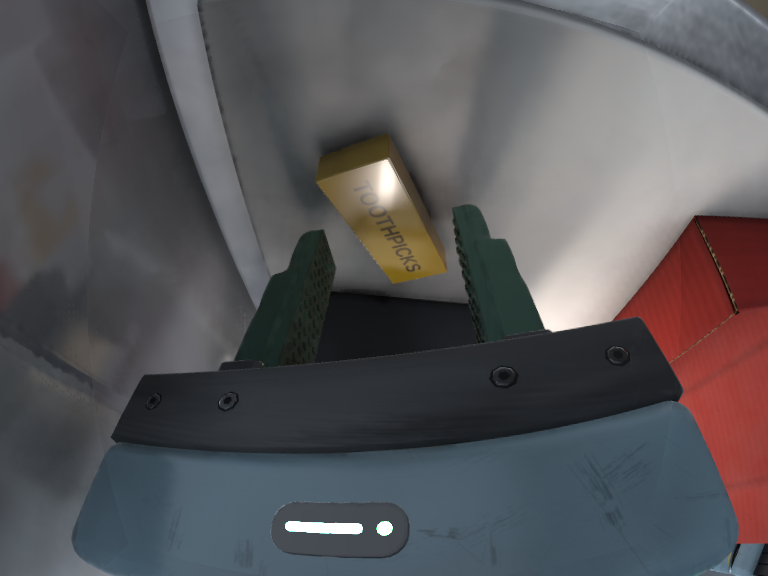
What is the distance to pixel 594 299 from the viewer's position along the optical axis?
23.1cm

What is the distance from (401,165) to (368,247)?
41 millimetres

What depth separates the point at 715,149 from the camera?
0.375ft

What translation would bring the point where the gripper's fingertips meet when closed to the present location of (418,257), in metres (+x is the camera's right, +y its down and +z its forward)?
(0.012, 0.006, 0.015)

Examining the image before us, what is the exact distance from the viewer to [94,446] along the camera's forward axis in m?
0.08

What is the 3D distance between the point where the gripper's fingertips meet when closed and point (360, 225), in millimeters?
14

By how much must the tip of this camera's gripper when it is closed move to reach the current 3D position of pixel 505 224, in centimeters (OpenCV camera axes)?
(5.3, -1.0, 1.6)

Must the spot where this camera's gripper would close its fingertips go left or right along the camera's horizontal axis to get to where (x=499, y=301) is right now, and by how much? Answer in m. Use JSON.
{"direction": "right", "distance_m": 0.026}

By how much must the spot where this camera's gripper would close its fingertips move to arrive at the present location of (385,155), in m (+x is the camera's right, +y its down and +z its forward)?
(-0.002, -0.024, -0.033)

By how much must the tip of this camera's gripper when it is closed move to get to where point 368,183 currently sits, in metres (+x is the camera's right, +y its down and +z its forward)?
(-0.008, -0.017, -0.023)

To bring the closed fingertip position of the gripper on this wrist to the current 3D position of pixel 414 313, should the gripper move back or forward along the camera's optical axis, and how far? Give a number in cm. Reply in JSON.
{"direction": "forward", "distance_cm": 6.8}

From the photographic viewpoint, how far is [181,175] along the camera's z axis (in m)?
0.14

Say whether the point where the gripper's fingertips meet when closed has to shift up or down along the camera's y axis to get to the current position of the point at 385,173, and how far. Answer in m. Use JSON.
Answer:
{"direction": "up", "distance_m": 0.019}

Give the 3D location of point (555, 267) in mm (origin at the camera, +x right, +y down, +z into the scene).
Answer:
(97, -12, 198)

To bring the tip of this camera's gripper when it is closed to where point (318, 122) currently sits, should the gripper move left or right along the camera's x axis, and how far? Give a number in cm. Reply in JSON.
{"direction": "left", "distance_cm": 2.6}

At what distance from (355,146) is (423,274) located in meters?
0.07

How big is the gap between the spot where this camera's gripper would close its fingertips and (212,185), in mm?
88

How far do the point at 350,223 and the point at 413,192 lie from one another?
0.090 ft

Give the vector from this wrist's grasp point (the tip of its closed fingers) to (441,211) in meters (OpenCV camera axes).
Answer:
(0.022, -0.013, 0.010)

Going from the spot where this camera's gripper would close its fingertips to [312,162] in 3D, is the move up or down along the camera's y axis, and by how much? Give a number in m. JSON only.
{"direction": "up", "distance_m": 0.028}
